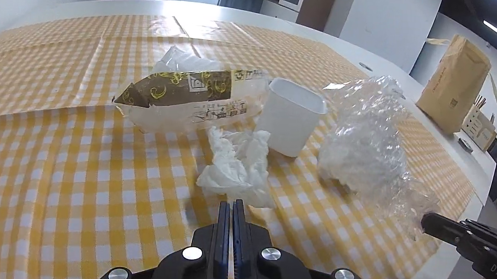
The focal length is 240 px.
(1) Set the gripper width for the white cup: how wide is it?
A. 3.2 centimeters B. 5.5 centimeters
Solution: B. 5.5 centimeters
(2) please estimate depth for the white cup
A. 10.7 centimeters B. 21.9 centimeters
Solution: B. 21.9 centimeters
